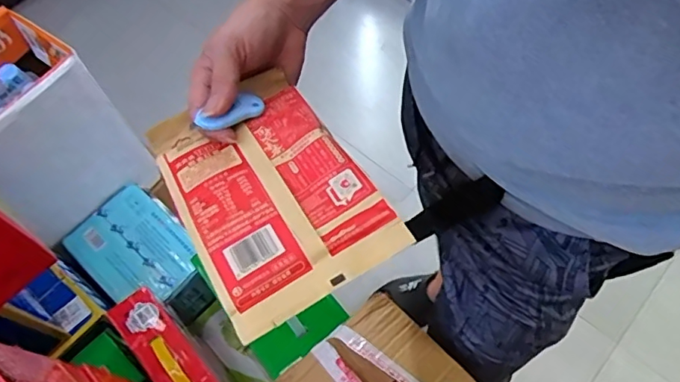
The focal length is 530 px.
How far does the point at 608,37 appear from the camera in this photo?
0.23 m

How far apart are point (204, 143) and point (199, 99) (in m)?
0.04

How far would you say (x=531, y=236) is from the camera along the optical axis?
49.5 cm

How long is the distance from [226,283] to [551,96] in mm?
227

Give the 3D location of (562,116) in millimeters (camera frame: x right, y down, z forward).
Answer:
(122, -41, 290)

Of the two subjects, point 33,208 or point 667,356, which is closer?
point 33,208

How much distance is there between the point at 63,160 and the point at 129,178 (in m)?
0.18

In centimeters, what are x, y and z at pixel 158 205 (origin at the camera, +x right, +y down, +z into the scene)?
(-36.2, 2.9, 105.4)

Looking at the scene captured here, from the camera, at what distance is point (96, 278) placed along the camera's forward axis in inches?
38.39

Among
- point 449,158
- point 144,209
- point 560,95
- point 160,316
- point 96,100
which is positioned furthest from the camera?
point 144,209

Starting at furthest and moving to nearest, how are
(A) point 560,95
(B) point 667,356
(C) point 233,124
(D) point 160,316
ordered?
(B) point 667,356
(D) point 160,316
(C) point 233,124
(A) point 560,95

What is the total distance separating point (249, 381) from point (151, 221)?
1.214ft

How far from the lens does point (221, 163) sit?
0.40m

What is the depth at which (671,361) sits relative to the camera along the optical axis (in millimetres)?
1349

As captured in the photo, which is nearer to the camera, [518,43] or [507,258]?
[518,43]

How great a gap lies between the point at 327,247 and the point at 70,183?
31.66 inches

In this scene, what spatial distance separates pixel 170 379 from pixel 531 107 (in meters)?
0.68

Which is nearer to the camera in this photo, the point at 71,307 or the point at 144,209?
the point at 71,307

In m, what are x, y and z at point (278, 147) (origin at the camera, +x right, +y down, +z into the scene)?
(-0.047, -0.033, 0.401)

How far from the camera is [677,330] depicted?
1.37 m

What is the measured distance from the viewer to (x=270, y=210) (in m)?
0.37

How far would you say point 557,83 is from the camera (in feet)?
0.91

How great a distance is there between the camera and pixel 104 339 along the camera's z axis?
2.919 ft
